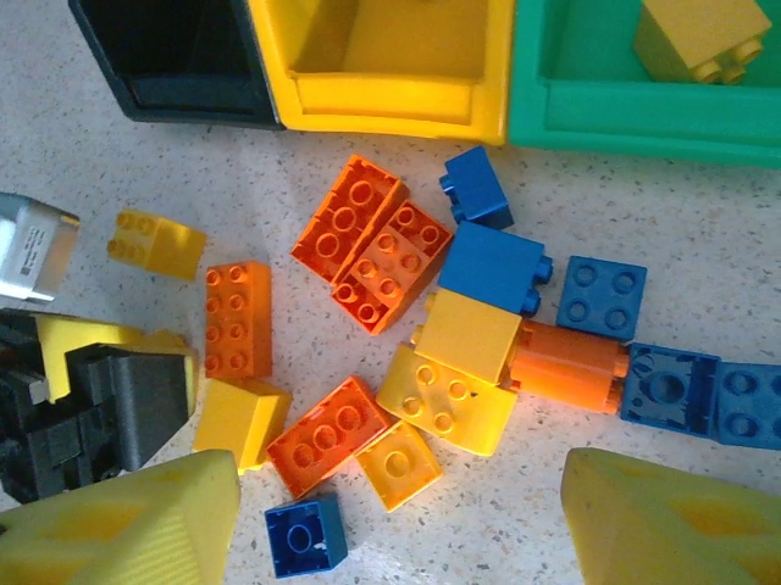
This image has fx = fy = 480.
Input: When the stowed yellow block at (696, 31) and the loose legos at (372, 262) are slid together sideways, which edge of the loose legos at (372, 262) makes contact, left or right?
[a] left
[b] right
Output: b
Input: Which vertical rule-of-thirds line is the stowed yellow block at (696, 31) farther from: left or right?
[a] right
[b] left
Output: b
Input: If a gradient fades the image to black at its top edge, which of the stowed yellow block at (696, 31) or the loose legos at (372, 262) would be dimmed more?
[a] the loose legos
[b] the stowed yellow block
Output: b
